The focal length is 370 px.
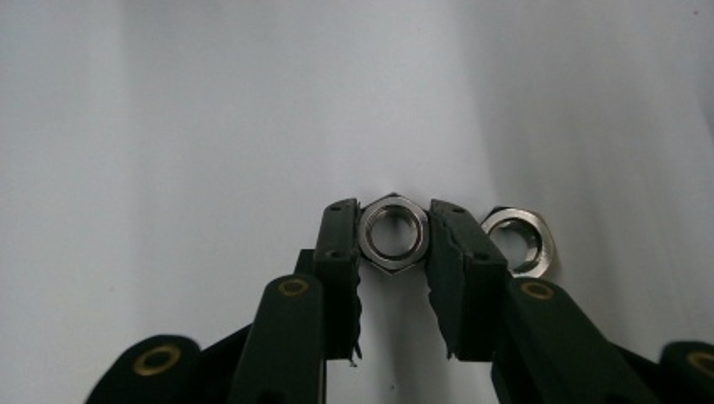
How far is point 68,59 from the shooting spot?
0.145 m

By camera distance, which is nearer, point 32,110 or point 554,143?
point 554,143

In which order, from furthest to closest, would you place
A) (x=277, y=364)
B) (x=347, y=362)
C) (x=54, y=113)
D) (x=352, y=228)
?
(x=54, y=113) > (x=347, y=362) > (x=352, y=228) > (x=277, y=364)

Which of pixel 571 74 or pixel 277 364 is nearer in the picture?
pixel 277 364

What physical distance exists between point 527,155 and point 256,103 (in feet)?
0.307

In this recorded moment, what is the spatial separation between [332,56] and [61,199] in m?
0.112

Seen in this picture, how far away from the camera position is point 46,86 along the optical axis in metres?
0.143

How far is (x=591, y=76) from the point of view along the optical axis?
0.118 metres

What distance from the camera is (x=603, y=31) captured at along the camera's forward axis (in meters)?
0.120

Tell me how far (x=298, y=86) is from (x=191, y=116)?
0.041 m

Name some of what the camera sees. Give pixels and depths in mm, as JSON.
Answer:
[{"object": "white table", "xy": [169, 127], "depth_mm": 133}, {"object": "hex nut", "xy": [393, 231], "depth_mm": 106}]

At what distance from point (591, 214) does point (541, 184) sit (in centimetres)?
1.7

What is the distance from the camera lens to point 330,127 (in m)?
0.126

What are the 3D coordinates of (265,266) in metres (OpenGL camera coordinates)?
(-0.030, -0.021, -0.119)

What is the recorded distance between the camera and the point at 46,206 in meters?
0.133

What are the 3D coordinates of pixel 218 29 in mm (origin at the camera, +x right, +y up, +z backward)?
(-53, 66, -139)

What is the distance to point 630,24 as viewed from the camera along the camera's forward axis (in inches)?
4.71

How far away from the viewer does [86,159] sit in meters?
0.135
